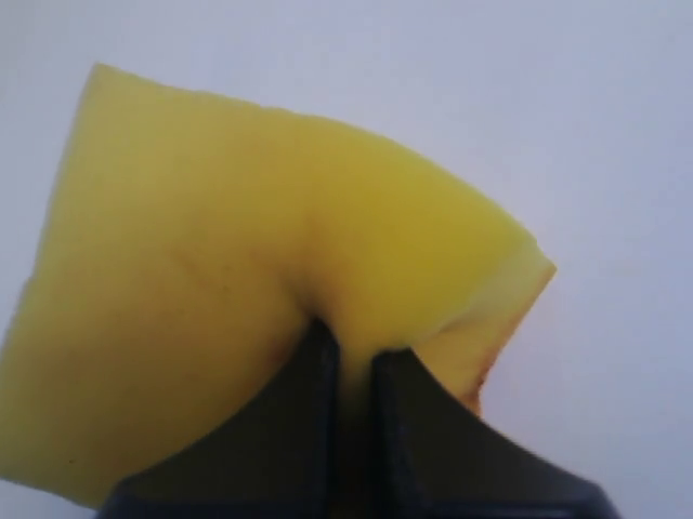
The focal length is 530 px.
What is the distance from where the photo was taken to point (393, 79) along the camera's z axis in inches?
6.81

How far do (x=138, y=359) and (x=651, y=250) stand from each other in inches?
5.22

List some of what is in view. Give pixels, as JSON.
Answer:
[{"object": "foam", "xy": [216, 270]}]

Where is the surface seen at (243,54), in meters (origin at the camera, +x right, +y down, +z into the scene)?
(-0.038, -0.068, 0.201)

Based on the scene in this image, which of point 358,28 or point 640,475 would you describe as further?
point 358,28

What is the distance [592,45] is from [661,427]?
0.101m

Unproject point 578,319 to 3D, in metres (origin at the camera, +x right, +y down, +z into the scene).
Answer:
(0.061, 0.022, 0.141)

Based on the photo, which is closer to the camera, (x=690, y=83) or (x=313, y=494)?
(x=313, y=494)

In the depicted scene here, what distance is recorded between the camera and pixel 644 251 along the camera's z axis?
0.137 m

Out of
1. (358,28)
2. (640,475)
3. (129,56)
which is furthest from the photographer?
(129,56)

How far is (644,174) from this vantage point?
0.457 ft

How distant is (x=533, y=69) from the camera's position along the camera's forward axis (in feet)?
0.509

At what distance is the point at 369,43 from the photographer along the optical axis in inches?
7.05

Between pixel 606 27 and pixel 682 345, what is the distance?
3.42 inches

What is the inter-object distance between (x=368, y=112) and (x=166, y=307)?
88 mm

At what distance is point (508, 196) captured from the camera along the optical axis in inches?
5.99

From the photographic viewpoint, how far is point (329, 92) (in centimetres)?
18.2

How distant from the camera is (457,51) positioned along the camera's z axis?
0.166 m
